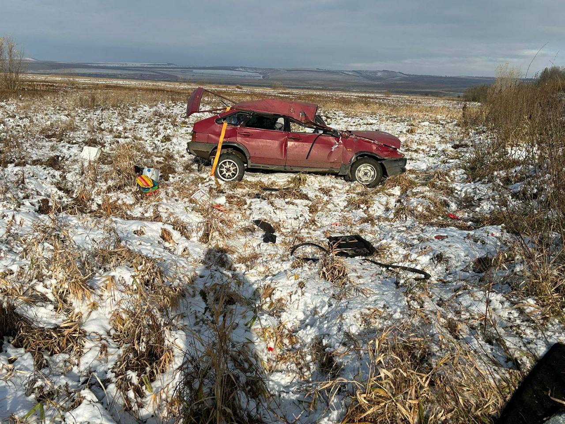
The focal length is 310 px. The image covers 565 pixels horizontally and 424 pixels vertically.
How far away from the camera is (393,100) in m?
36.3

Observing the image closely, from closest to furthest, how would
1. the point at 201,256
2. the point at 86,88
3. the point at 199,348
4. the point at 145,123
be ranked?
the point at 199,348, the point at 201,256, the point at 145,123, the point at 86,88

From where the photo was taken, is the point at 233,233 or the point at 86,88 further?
the point at 86,88

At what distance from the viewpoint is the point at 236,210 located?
5996mm

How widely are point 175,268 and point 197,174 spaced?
3.99 m

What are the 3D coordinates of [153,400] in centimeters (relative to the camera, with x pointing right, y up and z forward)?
(-104, -151, 252)

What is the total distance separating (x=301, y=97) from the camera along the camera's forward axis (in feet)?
103

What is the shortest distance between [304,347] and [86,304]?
91.1 inches

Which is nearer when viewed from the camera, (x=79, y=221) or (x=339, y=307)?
(x=339, y=307)

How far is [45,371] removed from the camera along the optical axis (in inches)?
101

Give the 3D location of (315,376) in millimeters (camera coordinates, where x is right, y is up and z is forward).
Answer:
(307, -1510, 2891)

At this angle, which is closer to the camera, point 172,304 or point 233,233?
point 172,304

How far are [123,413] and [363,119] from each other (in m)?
16.5

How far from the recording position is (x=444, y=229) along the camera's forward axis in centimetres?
520

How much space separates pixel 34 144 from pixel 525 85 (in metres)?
13.6

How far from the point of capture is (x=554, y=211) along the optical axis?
4246mm

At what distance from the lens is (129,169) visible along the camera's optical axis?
6.64 metres

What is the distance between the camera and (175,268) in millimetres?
4078

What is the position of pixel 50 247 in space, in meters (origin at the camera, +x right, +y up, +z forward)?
(-2.85, -0.44, 3.84)

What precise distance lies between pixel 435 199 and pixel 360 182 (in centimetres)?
175

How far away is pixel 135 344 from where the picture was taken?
2842mm

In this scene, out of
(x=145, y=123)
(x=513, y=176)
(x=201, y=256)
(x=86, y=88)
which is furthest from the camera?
(x=86, y=88)

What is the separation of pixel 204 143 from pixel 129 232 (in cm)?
305
